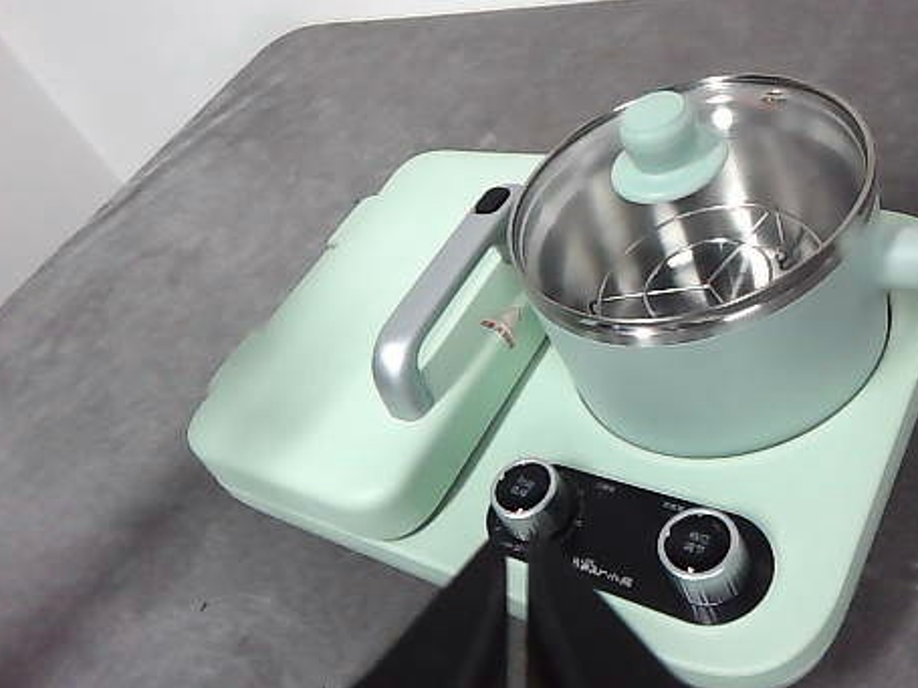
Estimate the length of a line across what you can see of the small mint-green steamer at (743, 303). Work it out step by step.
Actual size ≈ 15.5 cm
Edge pixels: (653, 92), (798, 432)
Apparent size = √((798 − 653)² + (432 − 92)²) = 370 px
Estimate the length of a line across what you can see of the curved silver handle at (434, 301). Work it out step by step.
Actual size ≈ 11.9 cm
Edge pixels: (389, 408), (477, 202)
Apparent size = √((477 − 389)² + (408 − 202)²) = 224 px
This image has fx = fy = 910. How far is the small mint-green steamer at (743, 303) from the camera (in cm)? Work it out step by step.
Distance from the camera = focal length × actual size / apparent size = 910 × 15.5 / 370 = 38.1 cm
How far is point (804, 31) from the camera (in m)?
0.698
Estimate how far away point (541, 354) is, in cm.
48.6
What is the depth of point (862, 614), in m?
0.391
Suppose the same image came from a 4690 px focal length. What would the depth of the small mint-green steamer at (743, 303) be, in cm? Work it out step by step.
Distance from the camera = focal length × actual size / apparent size = 4690 × 15.5 / 370 = 196.5 cm
